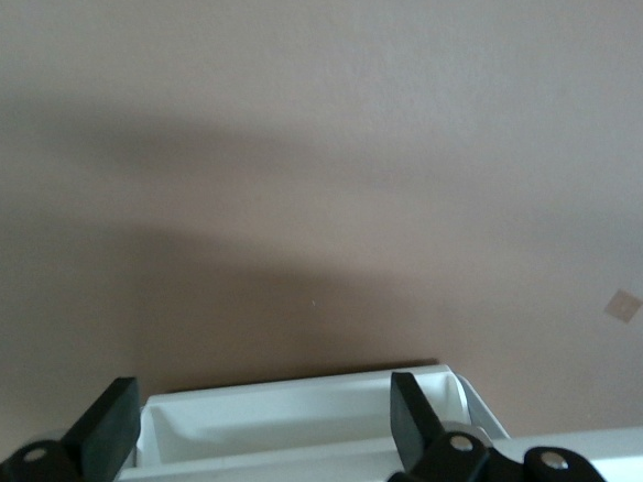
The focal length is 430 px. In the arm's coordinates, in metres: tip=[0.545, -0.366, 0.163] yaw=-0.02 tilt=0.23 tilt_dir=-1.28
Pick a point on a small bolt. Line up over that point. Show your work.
Small bolt: pixel (551, 459)
Spot straight below the gripper: (264, 237)
Error right in the picture ≈ 0.063 m
Error up in the picture ≈ 0.028 m, after correcting for the viewing angle (in raw pixels, the point is below the landing spot)
Picture right, in the arm's axes = (cos(yaw), sin(yaw)) = (cos(-0.02), sin(-0.02)) = (1.000, -0.020)
Picture up, in the arm's axes = (-sin(yaw), cos(yaw)) = (0.020, 1.000)
Move = error right · picture right + error up · picture up = 0.063 · (1.000, -0.020) + 0.028 · (0.020, 1.000) = (0.064, 0.027) m
Goal = tip + move = (0.545, -0.366) + (0.064, 0.027) = (0.609, -0.339) m
Length of the move = √(0.064² + 0.027²) = 0.069 m
Lined up before the move (within 0.02 m)? 0.069 ≥ 0.02, so no
